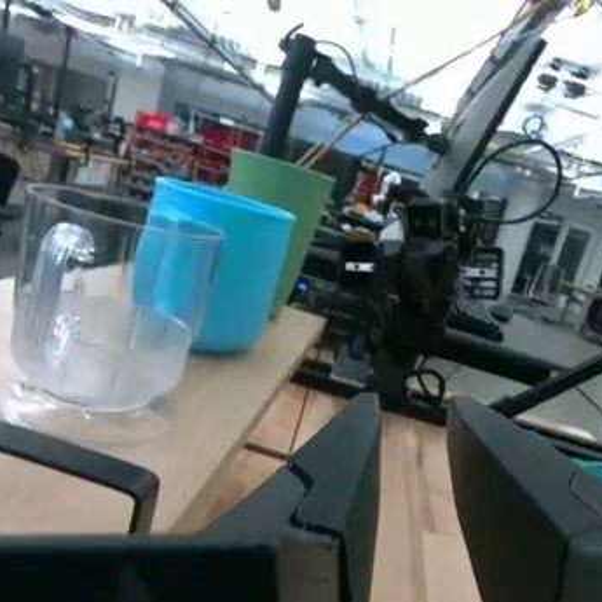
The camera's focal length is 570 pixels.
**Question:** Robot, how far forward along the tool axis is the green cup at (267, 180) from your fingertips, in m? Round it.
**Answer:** 0.33

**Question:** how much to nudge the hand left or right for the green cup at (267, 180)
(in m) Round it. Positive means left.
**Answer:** +0.08

